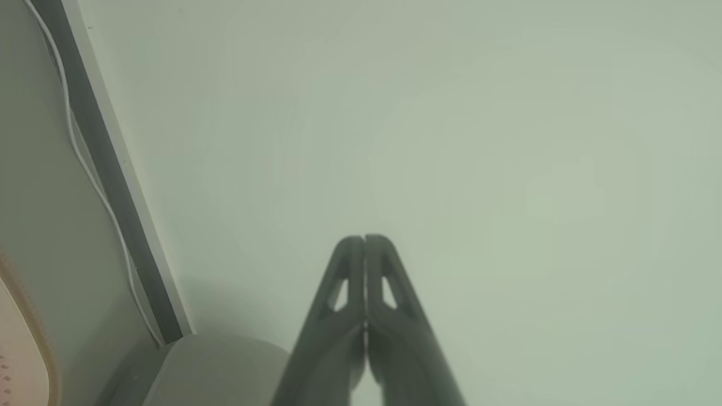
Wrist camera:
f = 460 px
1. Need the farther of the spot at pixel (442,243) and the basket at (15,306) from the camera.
The spot at pixel (442,243)
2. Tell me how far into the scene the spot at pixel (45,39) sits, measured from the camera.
68.9 cm
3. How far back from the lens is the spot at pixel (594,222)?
77.7 cm
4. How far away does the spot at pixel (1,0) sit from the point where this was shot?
61.4 cm
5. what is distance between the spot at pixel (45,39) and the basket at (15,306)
45.0 cm
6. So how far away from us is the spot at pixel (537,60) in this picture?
66.2 cm
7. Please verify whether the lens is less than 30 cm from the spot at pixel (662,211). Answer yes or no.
No
